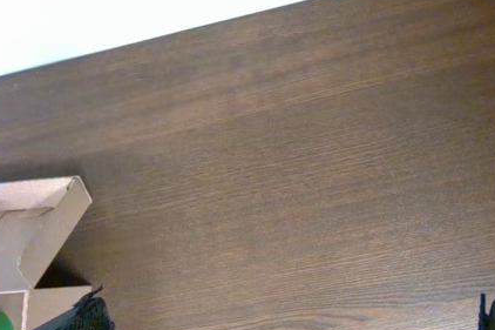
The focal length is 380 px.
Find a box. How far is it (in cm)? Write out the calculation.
Position in the image: (1, 224)
Edges: (9, 183), (9, 318)
Apparent size = 318 - 183 = 135 px
Physical size ≈ 16.5 cm
Distance from the camera = focal length × physical size / apparent size = 380 × 16.5 / 135 = 46.4 cm
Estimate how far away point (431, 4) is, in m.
0.511
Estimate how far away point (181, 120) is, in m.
0.503
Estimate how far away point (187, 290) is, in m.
0.451
